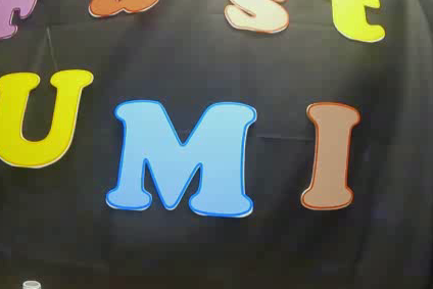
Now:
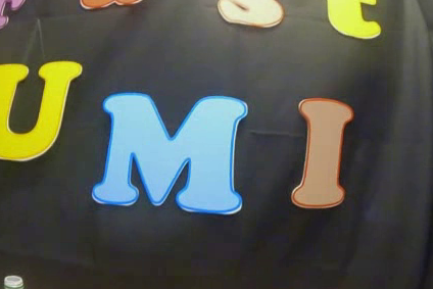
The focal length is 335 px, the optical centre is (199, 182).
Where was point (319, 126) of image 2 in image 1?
[326, 129]
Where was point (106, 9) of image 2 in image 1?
[115, 17]
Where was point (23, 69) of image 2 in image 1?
[35, 78]
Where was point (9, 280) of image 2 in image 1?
[27, 285]
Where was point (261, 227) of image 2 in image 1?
[272, 229]
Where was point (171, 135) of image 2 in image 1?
[182, 141]
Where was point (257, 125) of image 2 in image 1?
[266, 129]
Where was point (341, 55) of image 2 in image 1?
[347, 59]
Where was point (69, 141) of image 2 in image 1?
[83, 148]
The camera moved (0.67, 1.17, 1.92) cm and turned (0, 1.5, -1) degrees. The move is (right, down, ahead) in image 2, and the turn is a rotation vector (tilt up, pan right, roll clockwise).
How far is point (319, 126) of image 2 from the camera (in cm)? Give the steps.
Match in image 1: (326, 129)
Lens distortion: too large to triangulate
Depth by eye ≈ 71.4 cm
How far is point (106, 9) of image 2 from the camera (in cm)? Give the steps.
Match in image 1: (115, 17)
Lens distortion: too large to triangulate
Depth by eye ≈ 69.1 cm
